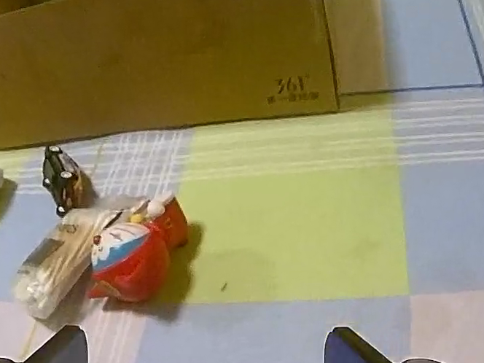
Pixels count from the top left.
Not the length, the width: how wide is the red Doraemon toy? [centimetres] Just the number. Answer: 4.2
